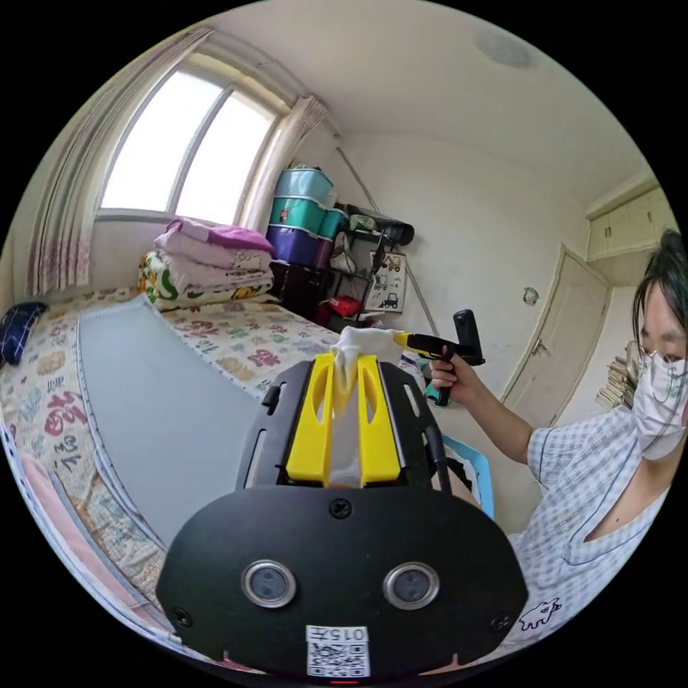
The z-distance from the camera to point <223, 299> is 52in.
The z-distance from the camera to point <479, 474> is 39in.
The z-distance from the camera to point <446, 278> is 86in.
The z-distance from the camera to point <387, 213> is 89in.
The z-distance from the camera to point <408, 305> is 97in.
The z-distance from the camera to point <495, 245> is 73in.
